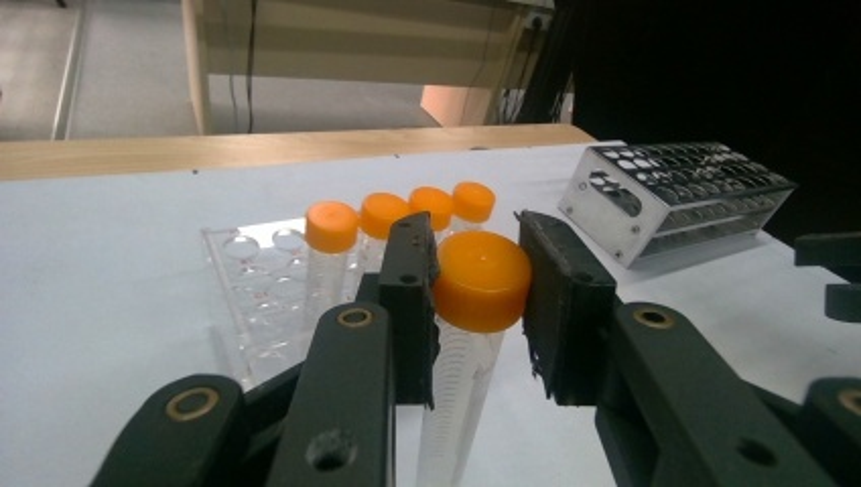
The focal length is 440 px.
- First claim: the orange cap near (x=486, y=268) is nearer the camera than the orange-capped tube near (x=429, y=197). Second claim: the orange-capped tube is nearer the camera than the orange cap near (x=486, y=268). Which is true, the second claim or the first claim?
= the first claim
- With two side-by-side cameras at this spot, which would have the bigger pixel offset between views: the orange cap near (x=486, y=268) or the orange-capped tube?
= the orange cap
